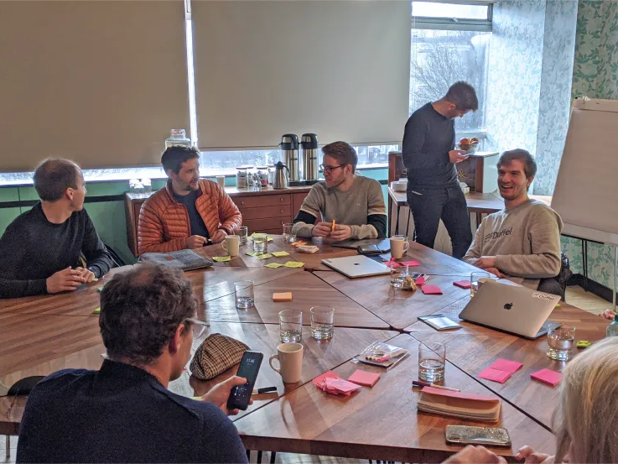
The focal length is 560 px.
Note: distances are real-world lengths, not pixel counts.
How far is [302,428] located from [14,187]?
13.1 ft

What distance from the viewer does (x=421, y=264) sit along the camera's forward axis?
2.72m

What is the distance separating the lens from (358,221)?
11.3 feet

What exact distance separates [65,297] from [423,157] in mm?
2585

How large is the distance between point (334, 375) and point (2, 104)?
397cm

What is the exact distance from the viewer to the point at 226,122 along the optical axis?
4.99 metres

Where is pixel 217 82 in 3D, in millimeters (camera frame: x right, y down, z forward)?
(-792, -1296, 4906)

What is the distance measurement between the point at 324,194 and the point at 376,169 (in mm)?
2247

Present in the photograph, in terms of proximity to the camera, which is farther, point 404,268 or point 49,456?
point 404,268

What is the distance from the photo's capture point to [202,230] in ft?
11.5

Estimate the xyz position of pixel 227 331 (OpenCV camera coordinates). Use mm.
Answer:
(-284, 346, 1975)

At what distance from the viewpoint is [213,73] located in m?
4.88

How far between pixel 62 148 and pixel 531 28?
429 centimetres

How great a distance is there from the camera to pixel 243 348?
1735mm

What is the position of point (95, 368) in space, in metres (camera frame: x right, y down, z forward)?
(-0.64, 0.41, 1.71)

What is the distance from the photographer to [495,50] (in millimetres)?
5680

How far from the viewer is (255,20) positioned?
4.94 metres

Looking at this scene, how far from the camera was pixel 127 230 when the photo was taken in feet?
15.7

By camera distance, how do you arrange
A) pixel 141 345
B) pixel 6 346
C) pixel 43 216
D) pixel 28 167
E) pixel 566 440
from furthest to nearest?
pixel 28 167 > pixel 43 216 > pixel 6 346 > pixel 141 345 > pixel 566 440

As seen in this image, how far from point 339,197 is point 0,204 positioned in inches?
111

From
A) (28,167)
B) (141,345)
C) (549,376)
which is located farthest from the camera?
(28,167)

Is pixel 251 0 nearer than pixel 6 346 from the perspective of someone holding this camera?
No

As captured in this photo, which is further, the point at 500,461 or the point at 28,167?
the point at 28,167
